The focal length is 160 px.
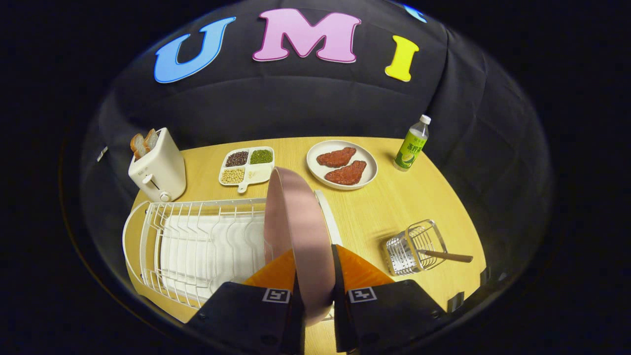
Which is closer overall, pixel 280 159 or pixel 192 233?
pixel 192 233

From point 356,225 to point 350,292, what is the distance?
273 millimetres

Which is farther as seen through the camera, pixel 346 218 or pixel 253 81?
pixel 253 81

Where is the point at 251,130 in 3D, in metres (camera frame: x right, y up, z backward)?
(-0.254, 0.229, -0.536)

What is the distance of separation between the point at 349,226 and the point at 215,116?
586mm

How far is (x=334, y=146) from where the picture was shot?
1.624 feet

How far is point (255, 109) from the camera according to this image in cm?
47.4

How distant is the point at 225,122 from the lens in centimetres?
47.4

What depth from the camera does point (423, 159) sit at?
0.533 metres

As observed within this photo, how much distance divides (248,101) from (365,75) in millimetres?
439

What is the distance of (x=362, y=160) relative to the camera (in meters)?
0.445

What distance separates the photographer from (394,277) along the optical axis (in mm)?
236

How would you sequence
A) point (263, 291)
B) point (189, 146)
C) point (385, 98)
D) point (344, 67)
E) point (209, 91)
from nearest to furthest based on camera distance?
point (263, 291) → point (209, 91) → point (344, 67) → point (189, 146) → point (385, 98)

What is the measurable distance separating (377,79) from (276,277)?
714 mm

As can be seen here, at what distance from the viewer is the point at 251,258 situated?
9.64 inches

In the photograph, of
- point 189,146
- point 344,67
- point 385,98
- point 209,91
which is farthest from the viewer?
point 385,98

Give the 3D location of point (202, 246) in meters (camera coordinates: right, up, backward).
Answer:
(-0.236, -0.145, -0.239)

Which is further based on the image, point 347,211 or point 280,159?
point 280,159

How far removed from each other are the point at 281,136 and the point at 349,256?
58.2 centimetres

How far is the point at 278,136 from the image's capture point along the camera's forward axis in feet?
1.939

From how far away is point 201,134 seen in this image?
1.542 feet

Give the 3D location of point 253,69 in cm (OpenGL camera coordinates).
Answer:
(-20.9, 41.4, -35.2)

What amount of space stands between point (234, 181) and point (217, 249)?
0.646ft
